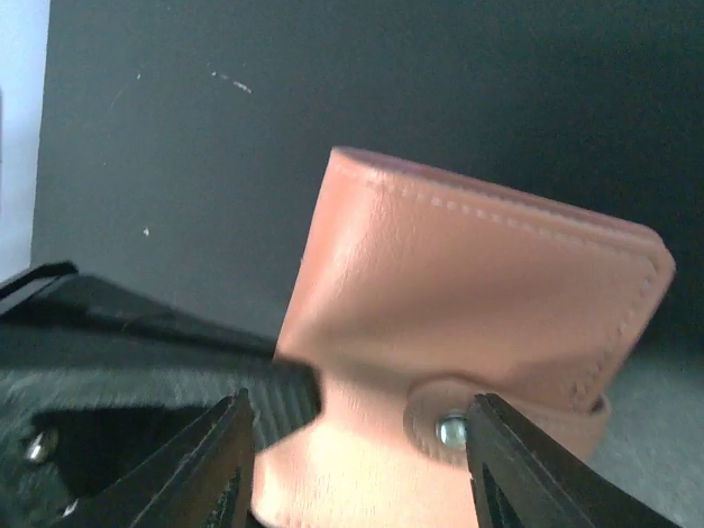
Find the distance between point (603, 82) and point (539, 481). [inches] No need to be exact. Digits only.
5
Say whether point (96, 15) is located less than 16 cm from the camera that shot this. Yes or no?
no
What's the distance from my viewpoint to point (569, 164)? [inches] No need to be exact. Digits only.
6
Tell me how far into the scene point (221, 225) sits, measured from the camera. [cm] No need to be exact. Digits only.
26
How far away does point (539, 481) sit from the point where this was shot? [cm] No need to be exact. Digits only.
6
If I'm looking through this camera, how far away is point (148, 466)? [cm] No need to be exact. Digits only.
6
